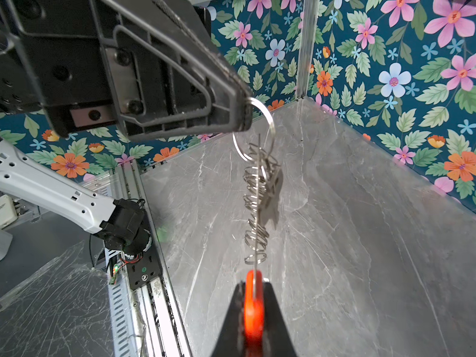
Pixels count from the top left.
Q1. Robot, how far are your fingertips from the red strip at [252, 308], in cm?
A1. I estimate 2.2 cm.

